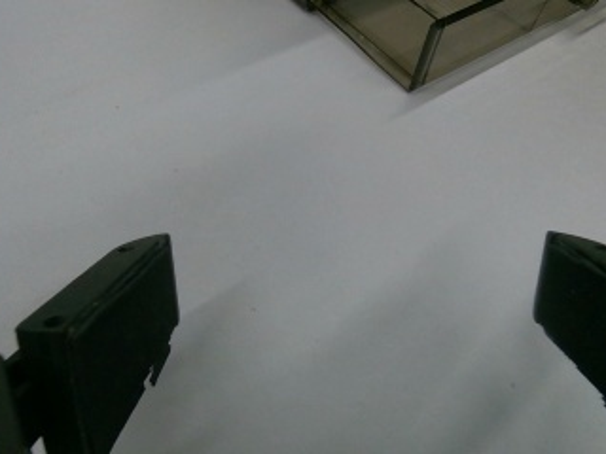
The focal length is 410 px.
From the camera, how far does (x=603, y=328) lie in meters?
0.068

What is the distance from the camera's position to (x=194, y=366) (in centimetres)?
10.8

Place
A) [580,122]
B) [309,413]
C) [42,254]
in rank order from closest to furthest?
[309,413] < [42,254] < [580,122]

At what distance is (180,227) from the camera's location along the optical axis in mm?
131

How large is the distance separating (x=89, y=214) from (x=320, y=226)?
74mm

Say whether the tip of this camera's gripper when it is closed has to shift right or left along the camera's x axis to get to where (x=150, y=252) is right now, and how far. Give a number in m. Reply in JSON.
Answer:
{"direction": "left", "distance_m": 0.042}

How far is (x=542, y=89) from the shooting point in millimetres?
172

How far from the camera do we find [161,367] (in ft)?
0.346

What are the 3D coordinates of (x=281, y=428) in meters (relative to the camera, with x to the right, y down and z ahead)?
(-0.005, 0.050, 0.101)

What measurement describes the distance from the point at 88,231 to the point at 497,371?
0.416ft

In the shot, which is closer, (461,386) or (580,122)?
(461,386)

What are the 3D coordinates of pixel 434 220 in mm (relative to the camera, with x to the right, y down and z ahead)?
(43, -2, 135)

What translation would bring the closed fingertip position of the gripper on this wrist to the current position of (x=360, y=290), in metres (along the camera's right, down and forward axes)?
(0.005, 0.011, 0.008)

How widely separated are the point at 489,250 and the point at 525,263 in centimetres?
1.1

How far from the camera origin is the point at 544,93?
0.560 ft

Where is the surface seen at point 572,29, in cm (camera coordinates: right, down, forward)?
(13.3, -9.7, 19.7)

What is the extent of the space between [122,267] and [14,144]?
109 mm

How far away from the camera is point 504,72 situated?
7.00 inches

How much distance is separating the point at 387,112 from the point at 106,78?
0.114 m

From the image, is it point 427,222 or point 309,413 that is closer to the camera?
point 309,413

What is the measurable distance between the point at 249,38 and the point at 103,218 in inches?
4.13

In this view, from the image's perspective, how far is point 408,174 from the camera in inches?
5.70

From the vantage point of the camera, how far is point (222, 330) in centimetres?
11.4

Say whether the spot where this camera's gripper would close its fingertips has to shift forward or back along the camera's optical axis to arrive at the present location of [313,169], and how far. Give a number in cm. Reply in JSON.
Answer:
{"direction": "forward", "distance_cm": 3.2}

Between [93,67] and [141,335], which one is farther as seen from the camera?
[93,67]

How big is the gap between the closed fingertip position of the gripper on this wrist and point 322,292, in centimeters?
1.5

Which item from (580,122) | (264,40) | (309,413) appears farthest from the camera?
(264,40)
